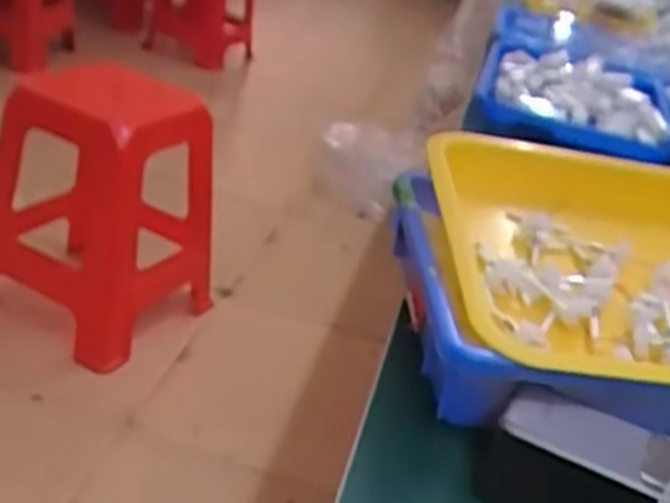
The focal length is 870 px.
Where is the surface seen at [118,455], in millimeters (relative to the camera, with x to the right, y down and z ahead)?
(-367, 348, 1491)

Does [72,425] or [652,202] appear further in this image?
[72,425]

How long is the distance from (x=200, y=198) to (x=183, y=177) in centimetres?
8.2

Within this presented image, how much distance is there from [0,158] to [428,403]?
4.204 feet

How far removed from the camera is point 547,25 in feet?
4.811

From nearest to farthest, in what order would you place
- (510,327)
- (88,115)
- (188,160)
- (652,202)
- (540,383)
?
(540,383) < (510,327) < (652,202) < (88,115) < (188,160)

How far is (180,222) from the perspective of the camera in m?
1.816

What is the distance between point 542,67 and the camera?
3.831 feet

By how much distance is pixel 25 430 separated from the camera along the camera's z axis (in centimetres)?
155.4

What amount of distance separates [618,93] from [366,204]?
4.585 feet

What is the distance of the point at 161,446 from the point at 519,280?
40.85 inches

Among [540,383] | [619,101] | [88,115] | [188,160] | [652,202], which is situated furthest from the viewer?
[188,160]

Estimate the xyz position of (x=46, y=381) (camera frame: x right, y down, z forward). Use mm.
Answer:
(-517, 233, 1578)

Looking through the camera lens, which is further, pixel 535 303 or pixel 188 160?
pixel 188 160

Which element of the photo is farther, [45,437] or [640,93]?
[45,437]

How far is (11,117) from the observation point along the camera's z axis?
1.583 metres

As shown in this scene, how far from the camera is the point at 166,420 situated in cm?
150.6

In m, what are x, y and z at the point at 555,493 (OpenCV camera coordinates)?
(0.111, 0.122, 0.436)

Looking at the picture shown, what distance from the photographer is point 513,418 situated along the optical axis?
449mm

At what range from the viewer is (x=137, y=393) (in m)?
1.579

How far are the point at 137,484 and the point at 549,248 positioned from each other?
106.0 centimetres

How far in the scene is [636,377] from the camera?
0.482 meters

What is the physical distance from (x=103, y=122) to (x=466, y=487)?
120.9 centimetres
